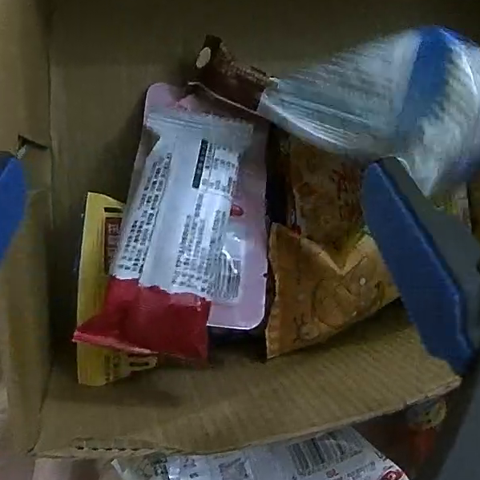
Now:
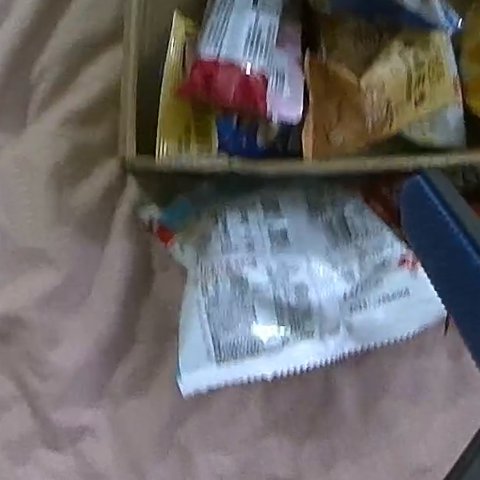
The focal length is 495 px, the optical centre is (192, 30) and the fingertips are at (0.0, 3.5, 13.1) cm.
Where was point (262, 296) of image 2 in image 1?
out of view
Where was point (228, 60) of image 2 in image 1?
[153, 282]
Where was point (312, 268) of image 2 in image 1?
out of view
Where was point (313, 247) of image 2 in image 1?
out of view
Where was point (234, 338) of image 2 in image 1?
out of view
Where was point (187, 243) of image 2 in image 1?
[125, 475]
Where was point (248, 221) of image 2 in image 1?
[194, 463]
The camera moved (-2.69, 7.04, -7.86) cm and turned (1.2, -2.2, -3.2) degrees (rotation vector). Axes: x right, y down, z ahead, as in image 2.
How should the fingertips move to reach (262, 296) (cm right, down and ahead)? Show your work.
In image 1: out of view, so can't triangulate
Depth by eye ≈ 17.4 cm
Right of the camera ≈ 2.8 cm
Down from the camera ≈ 10.6 cm
Offset = (right, down, depth) − fingertips = (2.8, 10.6, 17.4) − (0.0, 3.5, 13.1) = (2.8, 7.1, 4.3) cm
Between the fingers? no
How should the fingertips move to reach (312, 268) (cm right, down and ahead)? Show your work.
In image 1: out of view, so can't triangulate
Depth by eye ≈ 18.4 cm
Right of the camera ≈ 5.0 cm
Down from the camera ≈ 9.9 cm
Offset = (right, down, depth) − fingertips = (5.0, 9.9, 18.4) − (0.0, 3.5, 13.1) = (5.0, 6.4, 5.3) cm
Between the fingers? no
